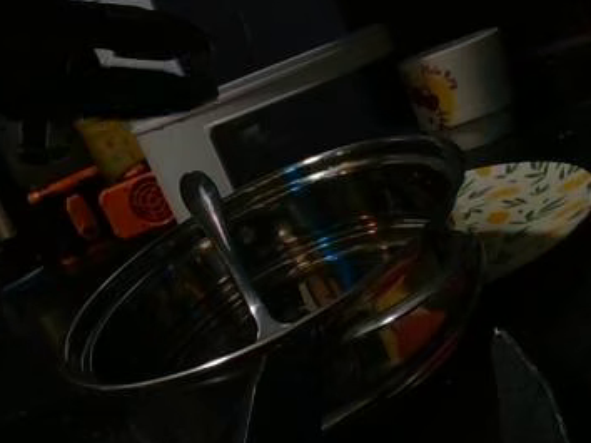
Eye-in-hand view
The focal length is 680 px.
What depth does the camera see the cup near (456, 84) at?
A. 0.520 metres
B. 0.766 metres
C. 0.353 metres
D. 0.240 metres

A. 0.520 metres

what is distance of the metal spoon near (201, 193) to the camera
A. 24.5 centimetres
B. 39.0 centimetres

A. 24.5 centimetres

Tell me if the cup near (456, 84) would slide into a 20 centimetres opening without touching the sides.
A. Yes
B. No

A. Yes

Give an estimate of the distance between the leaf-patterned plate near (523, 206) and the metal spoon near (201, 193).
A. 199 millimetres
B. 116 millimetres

A. 199 millimetres

